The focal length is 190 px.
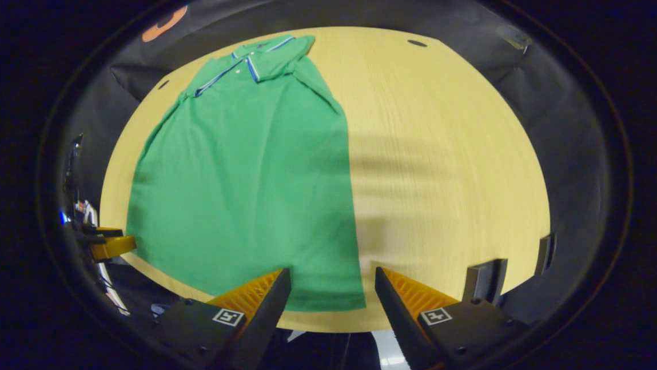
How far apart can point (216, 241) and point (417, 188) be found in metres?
0.217

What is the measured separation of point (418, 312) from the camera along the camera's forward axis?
0.218 feet

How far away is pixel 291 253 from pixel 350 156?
12.1 cm

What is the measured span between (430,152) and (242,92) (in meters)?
0.284

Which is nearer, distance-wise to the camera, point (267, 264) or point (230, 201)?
point (267, 264)

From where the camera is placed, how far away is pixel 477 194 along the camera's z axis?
159mm

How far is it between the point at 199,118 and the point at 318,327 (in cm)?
35.6

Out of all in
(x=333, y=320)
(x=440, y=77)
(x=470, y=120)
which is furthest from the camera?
(x=440, y=77)

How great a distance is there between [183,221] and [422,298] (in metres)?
0.253

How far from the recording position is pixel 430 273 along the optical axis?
0.139m

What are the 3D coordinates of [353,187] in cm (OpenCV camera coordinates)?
(2.3, 0.2, 17.2)

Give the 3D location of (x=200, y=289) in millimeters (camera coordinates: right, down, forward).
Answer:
(-156, 140, 143)

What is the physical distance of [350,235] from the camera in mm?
158

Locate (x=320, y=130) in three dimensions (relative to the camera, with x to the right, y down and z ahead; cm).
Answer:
(-0.9, -6.9, 19.5)

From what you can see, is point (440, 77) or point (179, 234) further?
point (440, 77)

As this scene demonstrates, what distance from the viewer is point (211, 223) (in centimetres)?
16.6

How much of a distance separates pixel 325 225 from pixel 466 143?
0.209m

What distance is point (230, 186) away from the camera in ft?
0.583

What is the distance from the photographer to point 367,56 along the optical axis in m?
0.261

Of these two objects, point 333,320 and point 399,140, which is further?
point 399,140

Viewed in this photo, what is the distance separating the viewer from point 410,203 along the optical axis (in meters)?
0.163

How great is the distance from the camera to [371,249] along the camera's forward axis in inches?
6.00

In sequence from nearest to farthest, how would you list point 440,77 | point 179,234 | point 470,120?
point 179,234, point 470,120, point 440,77
